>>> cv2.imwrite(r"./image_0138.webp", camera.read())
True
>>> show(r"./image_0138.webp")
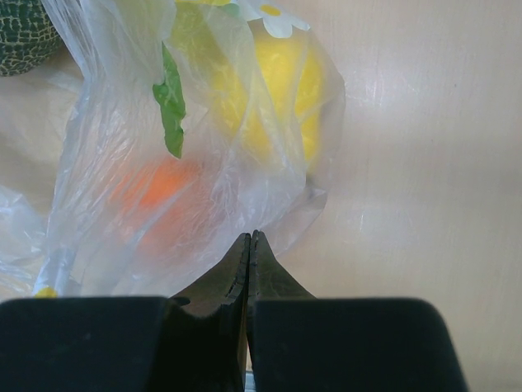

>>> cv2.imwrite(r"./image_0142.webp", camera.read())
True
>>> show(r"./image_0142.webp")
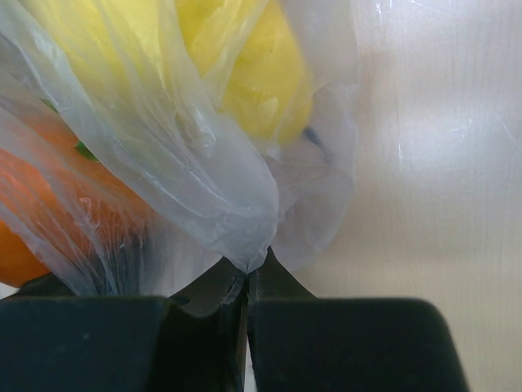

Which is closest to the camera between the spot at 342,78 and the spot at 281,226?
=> The spot at 342,78.
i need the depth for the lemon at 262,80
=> About 13.0 centimeters.
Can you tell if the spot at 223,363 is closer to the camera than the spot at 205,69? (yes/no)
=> Yes.
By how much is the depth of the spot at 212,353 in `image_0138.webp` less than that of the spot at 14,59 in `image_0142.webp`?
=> 9.0 centimeters.
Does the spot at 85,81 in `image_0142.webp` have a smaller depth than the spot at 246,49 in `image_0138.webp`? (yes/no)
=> Yes.
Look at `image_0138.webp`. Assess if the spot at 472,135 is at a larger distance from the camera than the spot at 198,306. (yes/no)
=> Yes.
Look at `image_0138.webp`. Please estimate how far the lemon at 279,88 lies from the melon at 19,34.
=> About 16.1 centimeters.
